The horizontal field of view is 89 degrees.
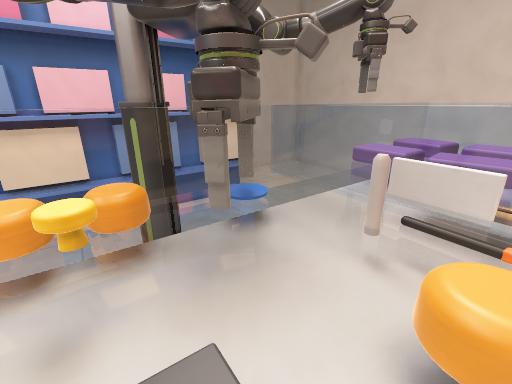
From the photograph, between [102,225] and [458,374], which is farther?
[102,225]

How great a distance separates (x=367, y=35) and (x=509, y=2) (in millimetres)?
2432

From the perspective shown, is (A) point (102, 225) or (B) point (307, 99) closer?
(A) point (102, 225)

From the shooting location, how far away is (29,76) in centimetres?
169.1

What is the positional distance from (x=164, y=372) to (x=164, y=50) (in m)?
2.429

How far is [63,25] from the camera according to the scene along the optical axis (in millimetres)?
1603

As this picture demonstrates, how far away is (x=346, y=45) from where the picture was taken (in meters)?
3.195

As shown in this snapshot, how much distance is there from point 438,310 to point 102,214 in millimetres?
275

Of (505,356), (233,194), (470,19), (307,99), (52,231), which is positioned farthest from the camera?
(307,99)

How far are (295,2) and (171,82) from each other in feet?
8.411

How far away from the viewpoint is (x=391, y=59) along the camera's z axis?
110.22 inches

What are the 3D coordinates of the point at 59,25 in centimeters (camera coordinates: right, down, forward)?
(-119.7, -101.4, 159.3)

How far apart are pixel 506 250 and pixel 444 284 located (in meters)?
0.136

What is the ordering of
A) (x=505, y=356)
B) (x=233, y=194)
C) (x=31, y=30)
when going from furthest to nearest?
(x=31, y=30) → (x=233, y=194) → (x=505, y=356)

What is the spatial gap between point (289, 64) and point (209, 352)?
13.737 ft

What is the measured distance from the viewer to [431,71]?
2521 mm

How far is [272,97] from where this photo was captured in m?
3.781

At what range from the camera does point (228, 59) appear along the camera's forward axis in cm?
24.8

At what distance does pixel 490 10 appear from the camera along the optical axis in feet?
6.919

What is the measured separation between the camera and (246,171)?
37.2cm

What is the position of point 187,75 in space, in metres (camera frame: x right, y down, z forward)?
(-0.589, -1.001, 2.247)

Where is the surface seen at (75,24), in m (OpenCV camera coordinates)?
(-1.184, -1.099, 1.715)

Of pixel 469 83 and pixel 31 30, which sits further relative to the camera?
pixel 469 83
